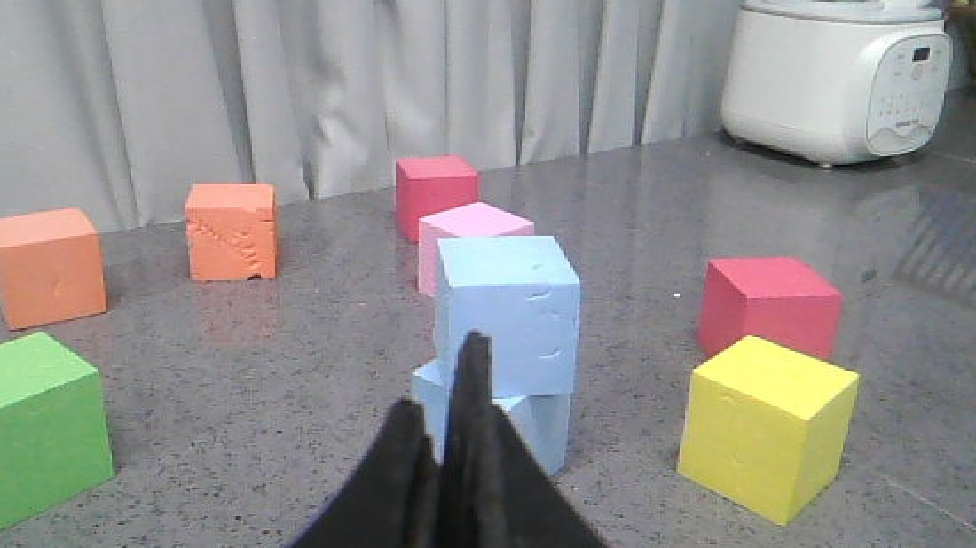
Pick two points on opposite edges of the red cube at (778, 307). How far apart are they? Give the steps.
True size ≈ 8.4 cm
Opposite edges: (702, 305), (840, 309)
Size in the image = √((840 - 702)² + (309 - 305)²) = 138 px
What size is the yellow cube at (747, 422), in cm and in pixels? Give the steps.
True size ≈ 8.3 cm
Opposite edges: (690, 401), (840, 456)
Size in the image = √((840 - 690)² + (456 - 401)²) = 160 px
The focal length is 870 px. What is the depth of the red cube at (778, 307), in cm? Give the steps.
Depth = focal length · true size / size in the image = 870 · 8.4 / 138 = 53.0 cm
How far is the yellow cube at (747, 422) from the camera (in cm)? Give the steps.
Depth = focal length · true size / size in the image = 870 · 8.3 / 160 = 45.1 cm
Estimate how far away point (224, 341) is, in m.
0.582
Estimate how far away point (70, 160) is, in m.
0.726
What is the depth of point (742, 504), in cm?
43.7
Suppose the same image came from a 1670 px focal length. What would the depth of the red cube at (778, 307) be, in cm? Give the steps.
Depth = focal length · true size / size in the image = 1670 · 8.4 / 138 = 101.7 cm
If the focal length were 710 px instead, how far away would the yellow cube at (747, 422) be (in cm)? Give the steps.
Depth = focal length · true size / size in the image = 710 · 8.3 / 160 = 36.8 cm
